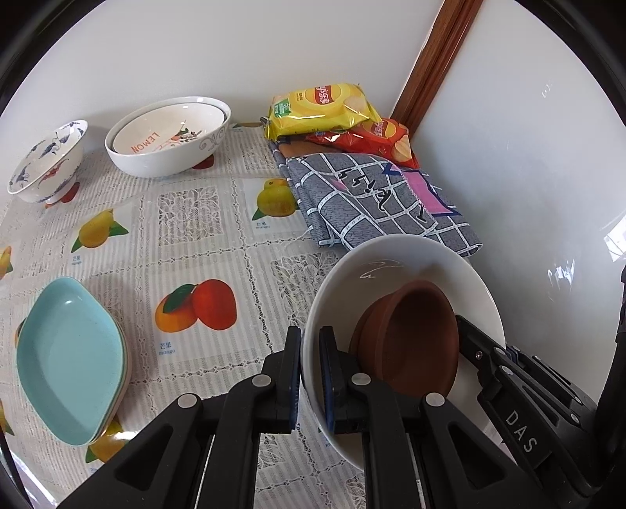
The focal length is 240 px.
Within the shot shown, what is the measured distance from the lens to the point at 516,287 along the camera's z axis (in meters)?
0.36

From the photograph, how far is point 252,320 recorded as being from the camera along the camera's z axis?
0.729 ft

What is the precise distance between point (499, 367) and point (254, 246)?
246 millimetres

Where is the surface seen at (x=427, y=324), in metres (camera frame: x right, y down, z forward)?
(0.067, 0.029, 0.123)

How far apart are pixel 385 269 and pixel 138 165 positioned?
0.30 metres

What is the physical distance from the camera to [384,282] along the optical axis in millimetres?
131

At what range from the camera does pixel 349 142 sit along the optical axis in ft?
1.20

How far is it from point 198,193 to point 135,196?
3.74 inches

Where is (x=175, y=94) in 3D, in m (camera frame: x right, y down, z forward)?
(-0.242, -0.322, 0.296)

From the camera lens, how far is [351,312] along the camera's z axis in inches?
4.89

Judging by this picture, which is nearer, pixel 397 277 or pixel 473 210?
pixel 397 277

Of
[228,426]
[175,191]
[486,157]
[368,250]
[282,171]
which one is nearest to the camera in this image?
[228,426]

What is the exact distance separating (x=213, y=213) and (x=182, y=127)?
0.699 feet

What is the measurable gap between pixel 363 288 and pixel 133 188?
33.1 cm

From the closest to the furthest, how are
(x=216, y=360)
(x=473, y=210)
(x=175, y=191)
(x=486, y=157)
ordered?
(x=216, y=360), (x=175, y=191), (x=486, y=157), (x=473, y=210)

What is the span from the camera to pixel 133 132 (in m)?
0.26

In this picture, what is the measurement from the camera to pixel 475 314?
123 millimetres

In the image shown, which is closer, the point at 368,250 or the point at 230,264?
the point at 368,250

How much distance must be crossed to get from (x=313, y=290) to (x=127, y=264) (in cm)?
21.0

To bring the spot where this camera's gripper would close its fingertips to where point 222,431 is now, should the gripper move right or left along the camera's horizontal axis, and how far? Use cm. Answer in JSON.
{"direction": "left", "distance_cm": 2.3}

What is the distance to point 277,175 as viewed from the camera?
0.33 m

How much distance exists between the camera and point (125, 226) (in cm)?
22.6

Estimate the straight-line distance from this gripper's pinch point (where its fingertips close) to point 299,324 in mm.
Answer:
103

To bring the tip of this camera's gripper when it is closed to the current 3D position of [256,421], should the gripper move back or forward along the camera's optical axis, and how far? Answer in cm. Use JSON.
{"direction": "back", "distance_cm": 6.7}

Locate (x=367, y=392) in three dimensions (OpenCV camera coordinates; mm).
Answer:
(19, 39, 69)

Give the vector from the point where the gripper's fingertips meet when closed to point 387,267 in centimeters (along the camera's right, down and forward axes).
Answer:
(4.3, -3.8, -0.2)

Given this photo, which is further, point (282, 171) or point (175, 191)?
point (282, 171)
